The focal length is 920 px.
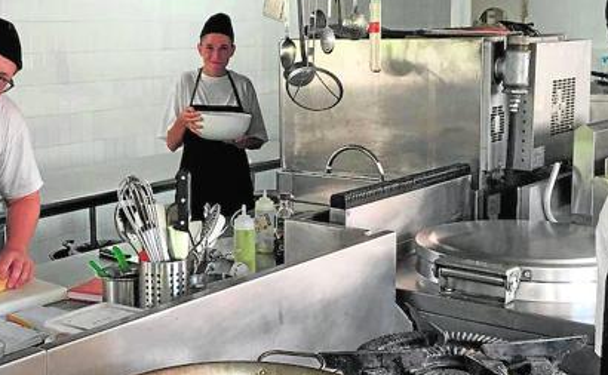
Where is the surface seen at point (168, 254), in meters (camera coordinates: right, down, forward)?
(-0.34, 0.17, 2.32)

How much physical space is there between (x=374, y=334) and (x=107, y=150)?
11.1 ft

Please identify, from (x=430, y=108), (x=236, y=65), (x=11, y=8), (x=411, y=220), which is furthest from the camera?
(x=236, y=65)

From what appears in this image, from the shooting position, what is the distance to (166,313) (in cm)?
189

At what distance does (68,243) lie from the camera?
183 inches

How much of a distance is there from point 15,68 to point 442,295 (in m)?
1.52

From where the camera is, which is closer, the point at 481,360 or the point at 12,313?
the point at 481,360

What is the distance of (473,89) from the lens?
357 cm

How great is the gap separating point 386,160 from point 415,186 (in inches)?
29.5

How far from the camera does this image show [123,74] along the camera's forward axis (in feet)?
18.4

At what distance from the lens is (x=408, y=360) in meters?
2.04

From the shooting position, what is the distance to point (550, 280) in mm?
2609

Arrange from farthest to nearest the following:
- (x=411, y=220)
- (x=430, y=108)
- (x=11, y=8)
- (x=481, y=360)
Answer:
(x=11, y=8), (x=430, y=108), (x=411, y=220), (x=481, y=360)

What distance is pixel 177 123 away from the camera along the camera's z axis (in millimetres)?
4631

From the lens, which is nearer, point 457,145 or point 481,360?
point 481,360

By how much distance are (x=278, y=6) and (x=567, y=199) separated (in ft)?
4.58

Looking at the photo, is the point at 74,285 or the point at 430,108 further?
the point at 430,108

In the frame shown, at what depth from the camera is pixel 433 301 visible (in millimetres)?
2673

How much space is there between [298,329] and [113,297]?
1.65 ft

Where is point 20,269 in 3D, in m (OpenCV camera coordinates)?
(-0.85, 0.24, 2.75)

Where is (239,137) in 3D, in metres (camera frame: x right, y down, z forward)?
(-0.32, -0.25, 4.59)

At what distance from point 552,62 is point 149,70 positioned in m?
2.89

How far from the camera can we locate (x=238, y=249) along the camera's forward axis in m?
2.81
